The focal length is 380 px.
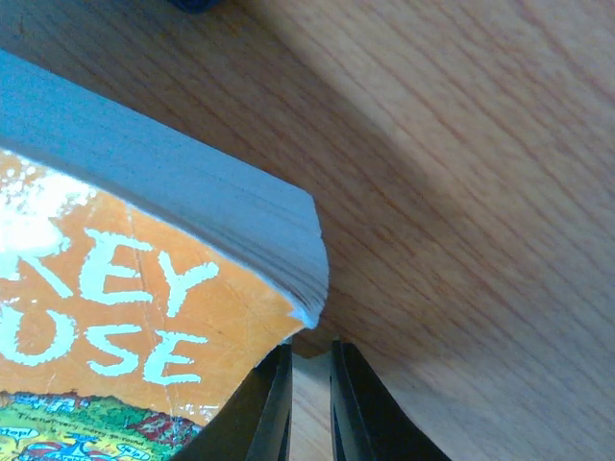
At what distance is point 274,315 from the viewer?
90mm

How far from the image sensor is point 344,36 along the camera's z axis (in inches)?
2.83

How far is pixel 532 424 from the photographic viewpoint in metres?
0.09

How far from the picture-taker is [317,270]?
3.45 inches

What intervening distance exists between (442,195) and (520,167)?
0.01 metres

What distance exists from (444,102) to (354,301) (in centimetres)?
4.7

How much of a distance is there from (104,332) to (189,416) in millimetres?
34

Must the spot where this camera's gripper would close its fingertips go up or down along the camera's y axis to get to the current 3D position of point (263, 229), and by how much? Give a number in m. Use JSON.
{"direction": "up", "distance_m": 0.034}

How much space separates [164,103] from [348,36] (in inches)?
1.74

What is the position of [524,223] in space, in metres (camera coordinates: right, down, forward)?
(0.042, -0.001, 0.073)

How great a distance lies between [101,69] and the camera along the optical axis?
3.48 inches

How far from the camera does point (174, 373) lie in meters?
0.10

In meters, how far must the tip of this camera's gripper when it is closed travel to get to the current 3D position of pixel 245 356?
0.02

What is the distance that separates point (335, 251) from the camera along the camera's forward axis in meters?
0.09

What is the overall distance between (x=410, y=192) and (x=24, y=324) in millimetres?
114

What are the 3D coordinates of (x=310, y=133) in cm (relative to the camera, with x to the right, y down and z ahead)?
(0.1, -2.0, 7.9)

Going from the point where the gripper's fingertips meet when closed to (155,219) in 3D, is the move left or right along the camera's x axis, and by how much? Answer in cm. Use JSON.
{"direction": "left", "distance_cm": 3.5}

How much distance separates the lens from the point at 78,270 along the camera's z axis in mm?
98

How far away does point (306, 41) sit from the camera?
2.92 inches

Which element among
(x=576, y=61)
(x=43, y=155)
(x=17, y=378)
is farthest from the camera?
(x=17, y=378)

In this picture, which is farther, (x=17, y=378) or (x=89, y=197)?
(x=17, y=378)

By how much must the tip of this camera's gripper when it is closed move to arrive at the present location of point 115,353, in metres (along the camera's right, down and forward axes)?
(-0.056, 0.002, 0.012)

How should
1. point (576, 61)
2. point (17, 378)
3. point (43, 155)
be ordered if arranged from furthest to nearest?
point (17, 378), point (43, 155), point (576, 61)

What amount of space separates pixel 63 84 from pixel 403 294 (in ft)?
0.31

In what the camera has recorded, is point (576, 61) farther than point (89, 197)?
No

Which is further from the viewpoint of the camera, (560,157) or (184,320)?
(184,320)

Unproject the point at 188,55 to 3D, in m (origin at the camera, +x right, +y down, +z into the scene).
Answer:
(-0.026, -0.038, 0.082)
